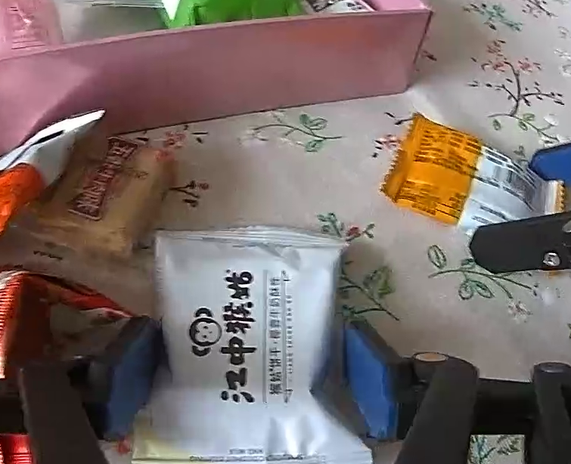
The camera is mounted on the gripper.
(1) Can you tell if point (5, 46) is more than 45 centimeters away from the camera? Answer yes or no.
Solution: no
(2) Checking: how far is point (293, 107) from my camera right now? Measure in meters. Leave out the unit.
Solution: 0.238
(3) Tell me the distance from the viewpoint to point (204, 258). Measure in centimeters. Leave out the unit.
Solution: 15.2
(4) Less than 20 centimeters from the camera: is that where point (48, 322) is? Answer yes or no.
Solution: yes
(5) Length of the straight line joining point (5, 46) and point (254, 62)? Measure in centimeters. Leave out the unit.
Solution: 9.8
